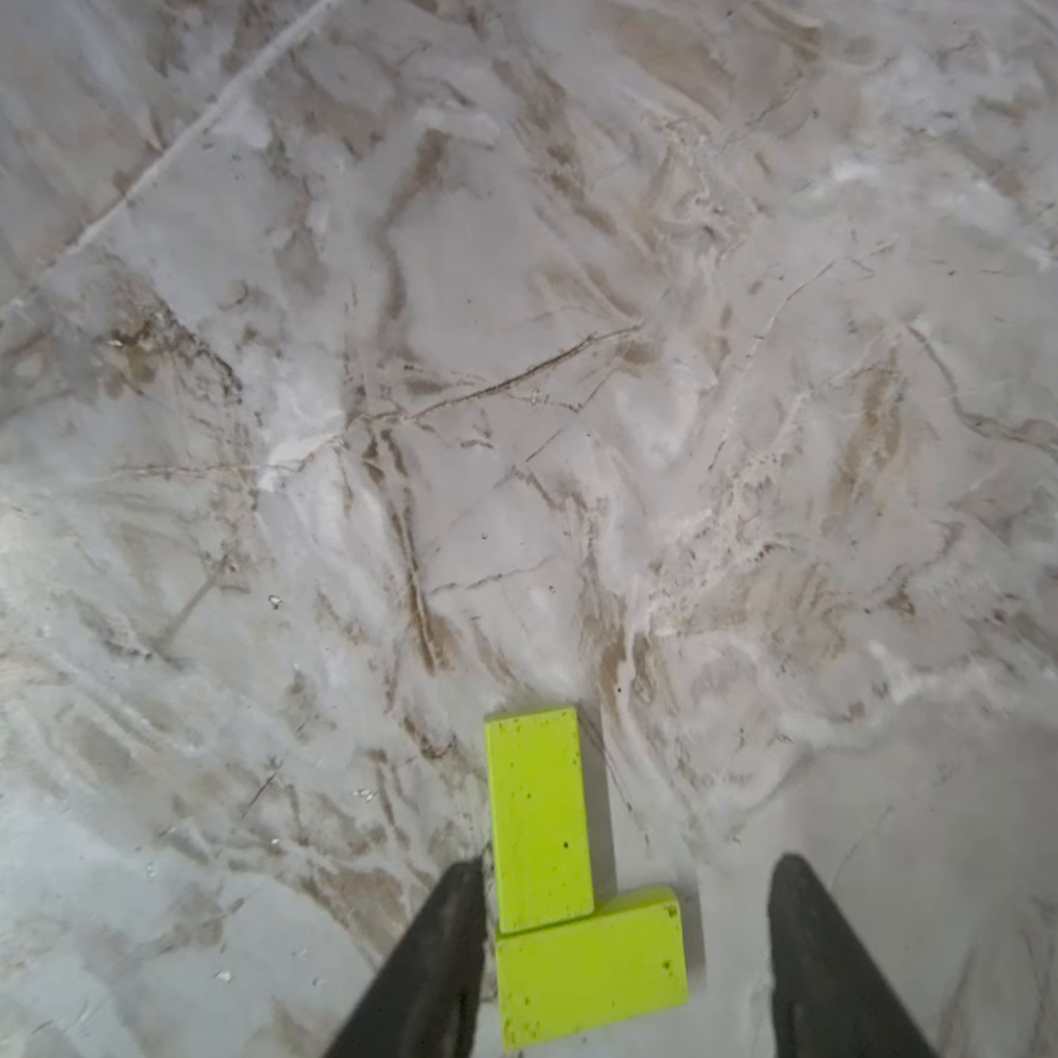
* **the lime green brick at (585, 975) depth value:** 22 centimetres.
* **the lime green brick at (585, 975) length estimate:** 6 centimetres.
